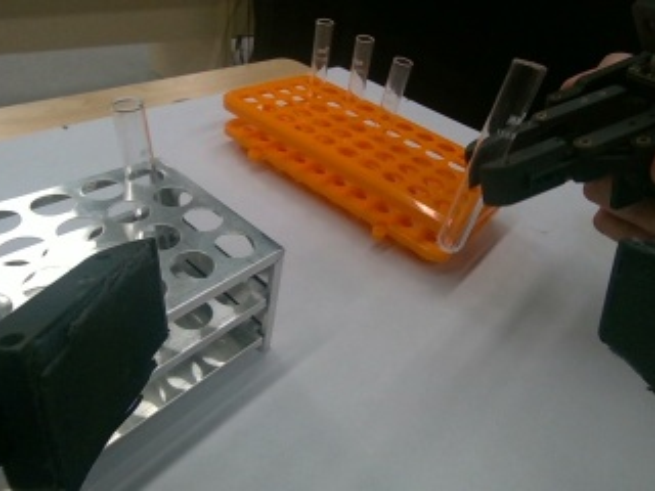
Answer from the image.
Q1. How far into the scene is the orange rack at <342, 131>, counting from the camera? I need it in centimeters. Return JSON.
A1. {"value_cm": 37.9}

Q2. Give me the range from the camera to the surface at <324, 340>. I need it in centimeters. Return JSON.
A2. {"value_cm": 26.7}

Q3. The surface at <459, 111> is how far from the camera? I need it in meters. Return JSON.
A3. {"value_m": 1.176}

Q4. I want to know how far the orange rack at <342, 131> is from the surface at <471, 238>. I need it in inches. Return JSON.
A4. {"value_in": 5.6}

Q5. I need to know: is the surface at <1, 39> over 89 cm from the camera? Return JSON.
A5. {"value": true}

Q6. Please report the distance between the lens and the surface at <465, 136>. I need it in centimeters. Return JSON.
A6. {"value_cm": 53.4}

